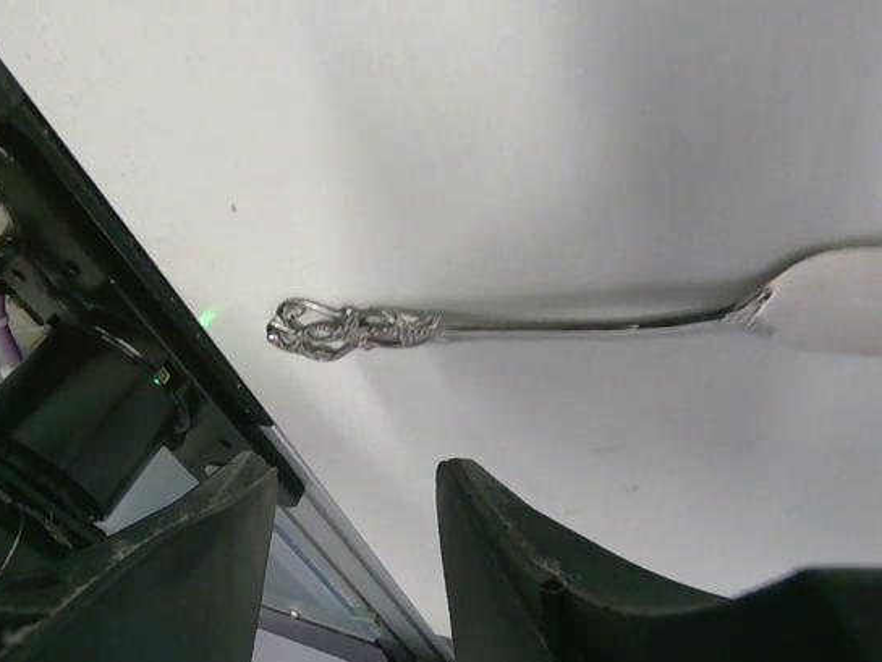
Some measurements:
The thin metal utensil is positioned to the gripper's right.
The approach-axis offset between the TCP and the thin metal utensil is 0.9cm.
